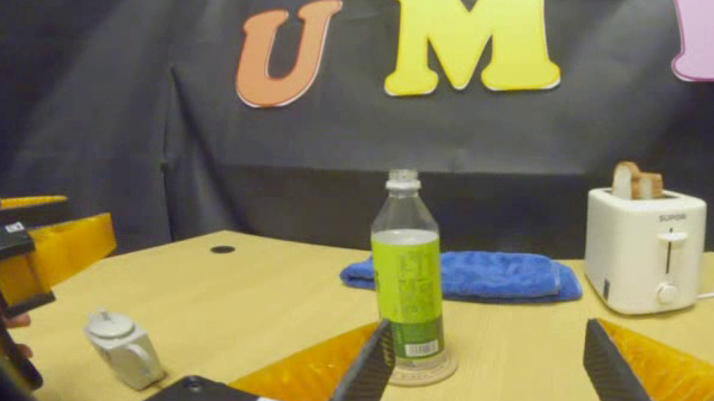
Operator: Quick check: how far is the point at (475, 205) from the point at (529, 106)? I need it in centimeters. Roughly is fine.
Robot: Approx. 24 cm.
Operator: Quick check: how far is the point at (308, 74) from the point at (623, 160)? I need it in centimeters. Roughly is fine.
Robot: Approx. 72 cm.
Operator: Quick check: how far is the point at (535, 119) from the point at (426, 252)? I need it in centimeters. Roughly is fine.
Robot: Approx. 49 cm.
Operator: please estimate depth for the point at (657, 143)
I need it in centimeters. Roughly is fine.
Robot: Approx. 54 cm.
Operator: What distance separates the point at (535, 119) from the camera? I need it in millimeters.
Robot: Approx. 655 mm.
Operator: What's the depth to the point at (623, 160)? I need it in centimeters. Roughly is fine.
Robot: Approx. 58 cm.
